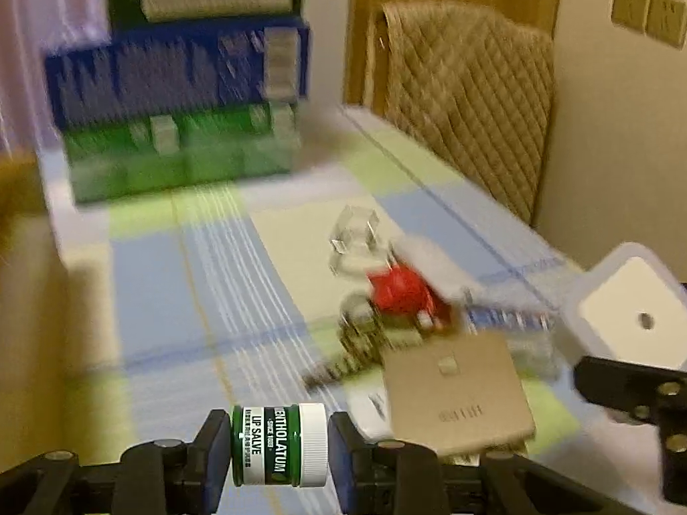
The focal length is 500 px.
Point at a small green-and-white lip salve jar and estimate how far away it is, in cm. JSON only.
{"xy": [278, 446], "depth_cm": 13.6}
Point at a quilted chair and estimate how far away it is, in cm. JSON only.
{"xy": [467, 96], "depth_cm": 78.6}
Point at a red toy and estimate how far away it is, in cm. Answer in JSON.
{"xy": [400, 290], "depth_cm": 37.7}
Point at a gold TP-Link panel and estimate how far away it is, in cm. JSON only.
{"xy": [454, 394], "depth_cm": 29.7}
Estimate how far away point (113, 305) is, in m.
0.41
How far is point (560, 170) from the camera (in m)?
0.95
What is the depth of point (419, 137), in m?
0.79
